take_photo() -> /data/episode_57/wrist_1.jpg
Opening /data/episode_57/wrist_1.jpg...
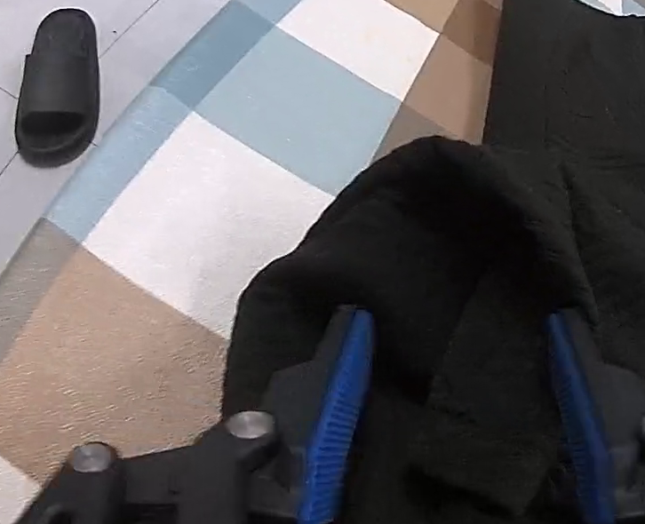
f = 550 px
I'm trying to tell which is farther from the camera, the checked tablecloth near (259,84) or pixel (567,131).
Pixel (567,131)
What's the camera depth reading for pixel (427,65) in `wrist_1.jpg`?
About 273 millimeters
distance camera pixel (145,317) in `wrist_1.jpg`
About 173 millimeters
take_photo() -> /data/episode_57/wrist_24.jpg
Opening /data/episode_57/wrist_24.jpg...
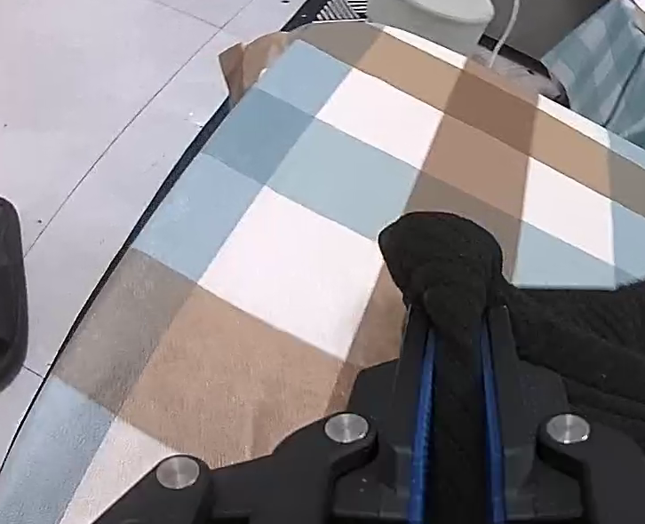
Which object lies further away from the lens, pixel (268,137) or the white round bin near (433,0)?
The white round bin near (433,0)
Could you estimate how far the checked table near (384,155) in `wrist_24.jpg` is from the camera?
About 315 millimeters
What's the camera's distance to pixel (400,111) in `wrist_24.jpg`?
About 345 millimeters
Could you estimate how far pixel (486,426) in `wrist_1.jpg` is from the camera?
About 134 millimeters
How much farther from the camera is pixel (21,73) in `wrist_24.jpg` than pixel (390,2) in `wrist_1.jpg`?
769 millimeters
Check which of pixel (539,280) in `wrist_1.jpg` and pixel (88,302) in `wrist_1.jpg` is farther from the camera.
Pixel (88,302) in `wrist_1.jpg`
